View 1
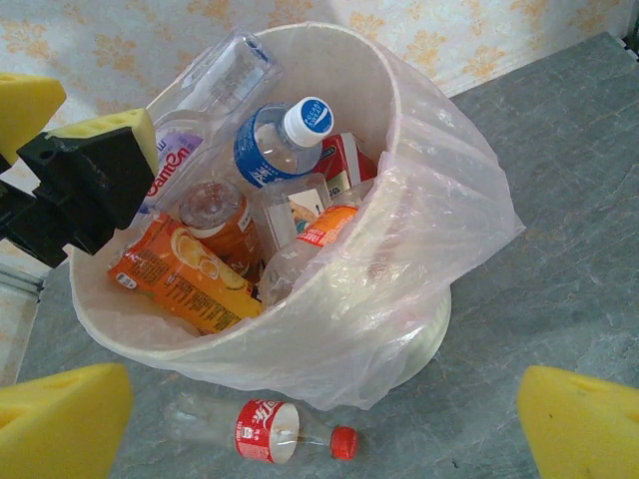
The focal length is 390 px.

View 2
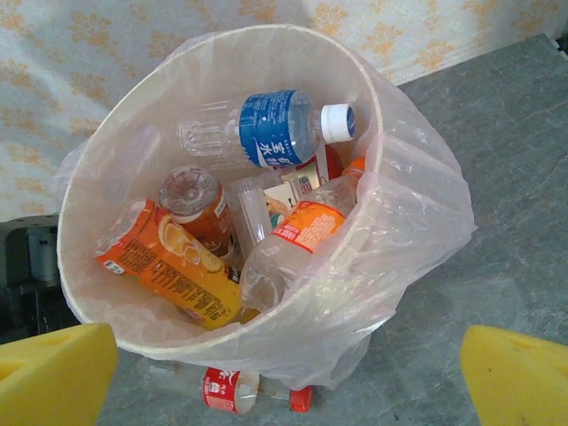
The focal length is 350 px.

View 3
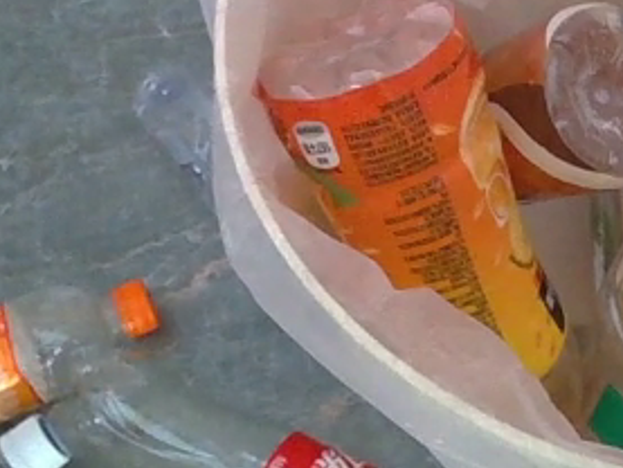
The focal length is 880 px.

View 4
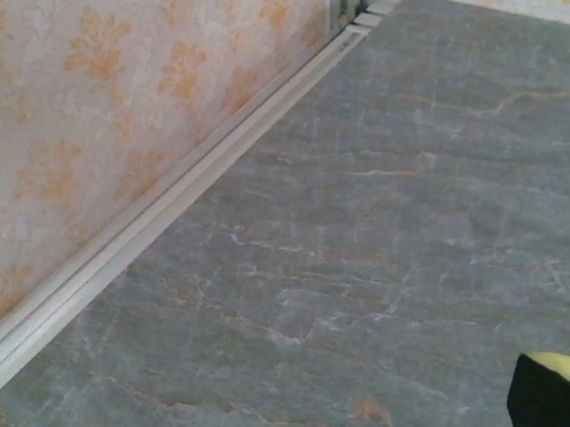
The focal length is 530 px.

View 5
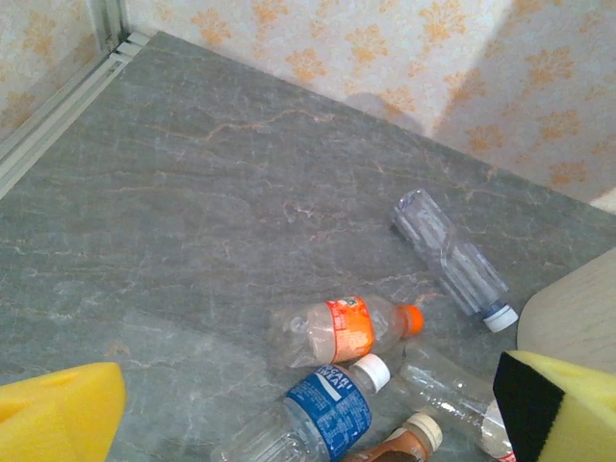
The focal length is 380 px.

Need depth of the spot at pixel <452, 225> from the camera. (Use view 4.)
13.7 inches
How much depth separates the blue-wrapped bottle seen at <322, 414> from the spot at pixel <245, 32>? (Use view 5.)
9.4 inches
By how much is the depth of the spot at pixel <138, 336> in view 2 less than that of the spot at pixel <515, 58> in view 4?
10.5 inches
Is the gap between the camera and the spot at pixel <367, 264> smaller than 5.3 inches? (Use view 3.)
no
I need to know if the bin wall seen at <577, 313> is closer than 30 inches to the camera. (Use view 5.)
yes
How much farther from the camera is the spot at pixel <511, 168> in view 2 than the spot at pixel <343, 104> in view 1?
4.6 inches
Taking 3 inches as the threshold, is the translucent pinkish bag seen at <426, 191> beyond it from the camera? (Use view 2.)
yes
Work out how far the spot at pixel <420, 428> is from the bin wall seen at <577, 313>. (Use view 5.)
7.8 inches
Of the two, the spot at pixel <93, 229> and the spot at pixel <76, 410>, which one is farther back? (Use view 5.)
the spot at pixel <93, 229>
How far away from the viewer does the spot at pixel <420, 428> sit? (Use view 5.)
13.1 inches
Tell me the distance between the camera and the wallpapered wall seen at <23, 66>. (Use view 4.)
12.1 inches
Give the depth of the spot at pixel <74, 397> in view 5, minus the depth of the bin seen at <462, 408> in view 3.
-3.9 inches
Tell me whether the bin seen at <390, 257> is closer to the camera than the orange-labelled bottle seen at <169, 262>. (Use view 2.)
yes
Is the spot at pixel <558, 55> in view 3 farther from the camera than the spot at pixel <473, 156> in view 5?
no
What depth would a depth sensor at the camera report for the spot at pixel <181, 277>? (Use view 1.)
11.6 inches
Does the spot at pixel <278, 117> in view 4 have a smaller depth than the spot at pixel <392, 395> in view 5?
no
